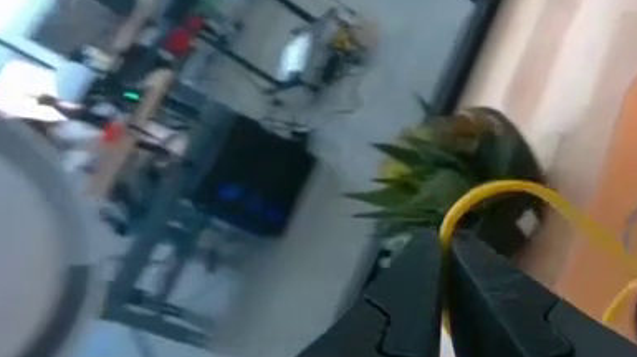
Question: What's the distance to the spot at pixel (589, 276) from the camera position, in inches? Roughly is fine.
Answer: It's about 9 in away.

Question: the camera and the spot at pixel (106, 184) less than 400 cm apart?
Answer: yes

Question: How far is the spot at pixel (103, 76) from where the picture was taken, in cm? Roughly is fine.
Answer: Maybe 314 cm.

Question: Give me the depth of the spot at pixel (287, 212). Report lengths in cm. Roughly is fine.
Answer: About 277 cm.

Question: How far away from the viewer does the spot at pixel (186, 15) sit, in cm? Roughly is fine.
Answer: 326 cm from the camera.

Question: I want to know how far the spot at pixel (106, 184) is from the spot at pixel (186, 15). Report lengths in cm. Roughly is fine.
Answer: Looks like 110 cm.

